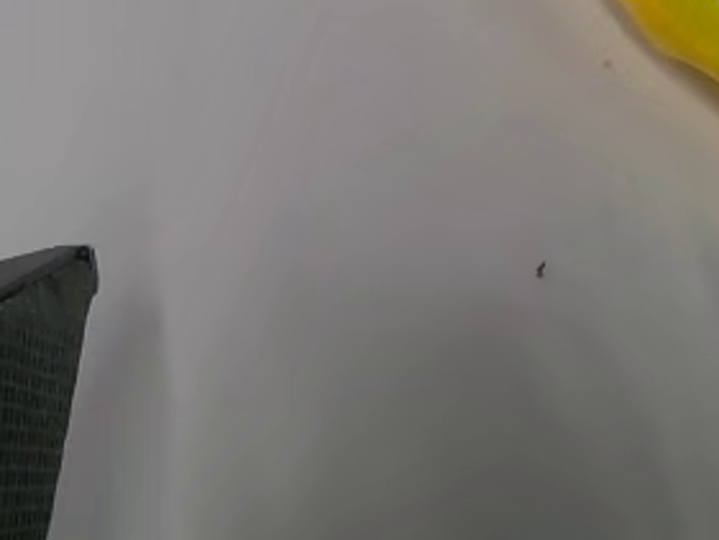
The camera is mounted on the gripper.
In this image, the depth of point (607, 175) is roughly 14.0cm.
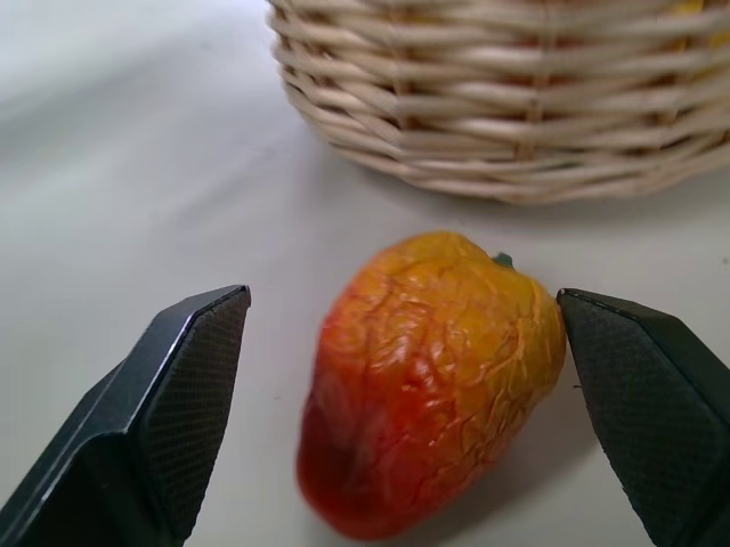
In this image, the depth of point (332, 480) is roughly 8.6cm.
